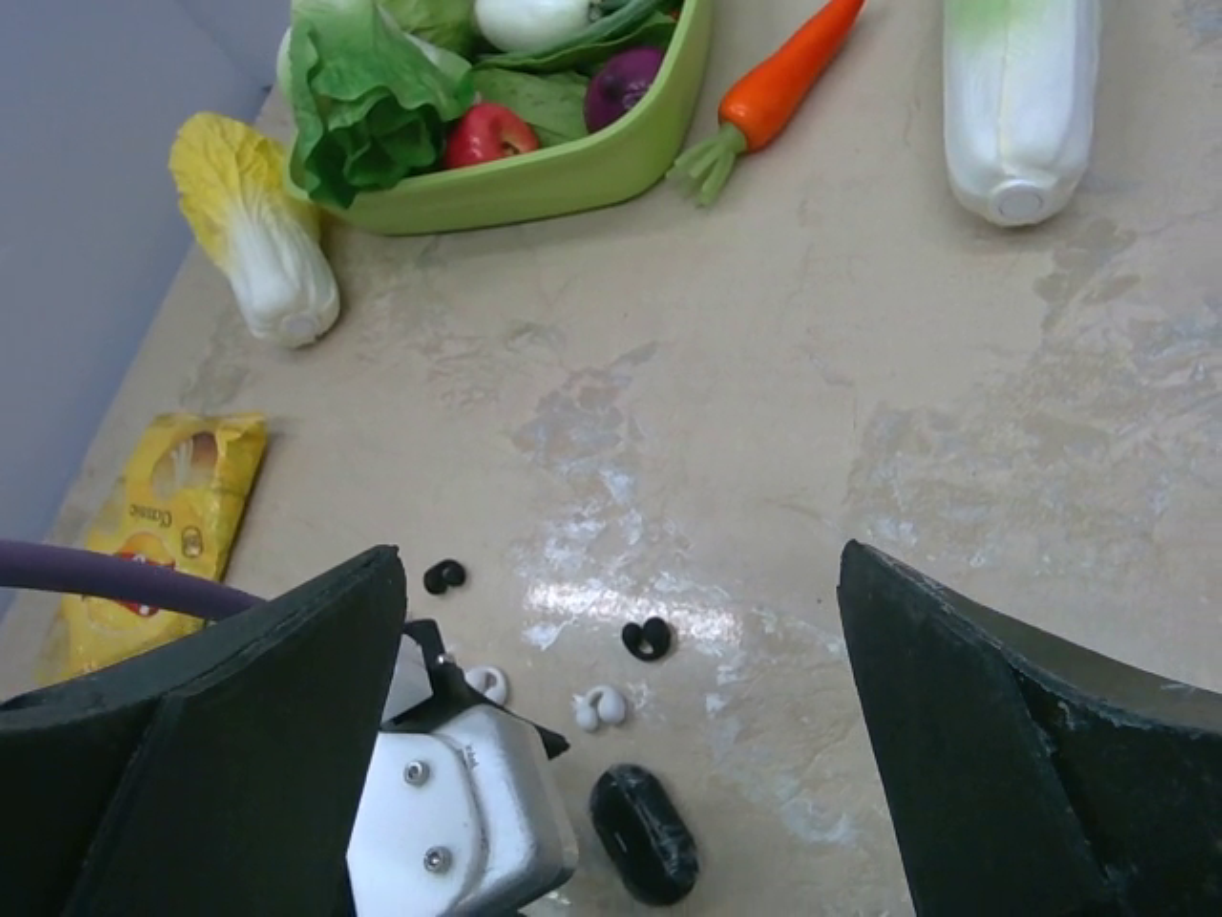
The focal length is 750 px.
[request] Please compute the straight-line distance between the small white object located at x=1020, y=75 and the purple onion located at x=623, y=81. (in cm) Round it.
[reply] 25
